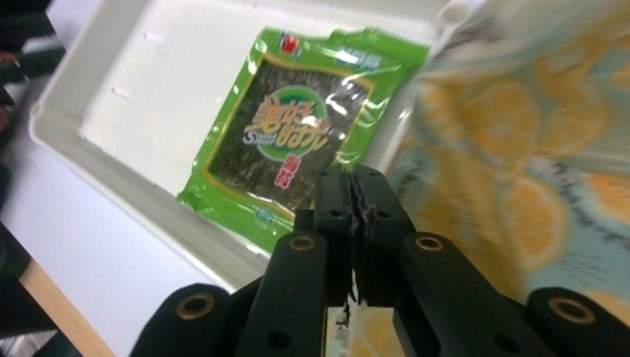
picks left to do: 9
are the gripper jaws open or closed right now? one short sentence The gripper jaws are closed.
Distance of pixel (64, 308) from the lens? ~27.4 centimeters.
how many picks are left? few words 9 picks left
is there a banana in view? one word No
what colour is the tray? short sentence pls The tray is white.
